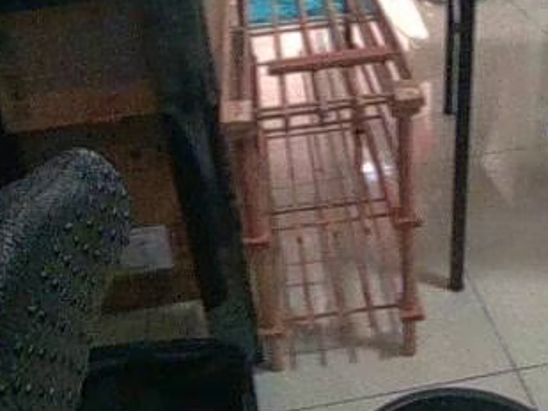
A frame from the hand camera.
<question>Can you tell me whether the surface at (378, 332) or the surface at (2, 314) is closer to the camera?</question>
<answer>surface at (2, 314)</answer>
<question>Camera distance of the surface at (174, 217)? Answer in cm.</question>
<answer>106.1</answer>
<question>The surface at (2, 314) from the surface at (378, 332), distance? Answer in cm.</question>
<answer>105.7</answer>
<question>Range to the surface at (399, 337)? Answer in cm.</question>
<answer>108.3</answer>
<question>What depth would a depth sensor at the camera report for the surface at (492, 349)? Answer in cm.</question>
<answer>104.5</answer>
<question>distance from camera to the surface at (506, 341)? Answer in cm.</question>
<answer>105.2</answer>
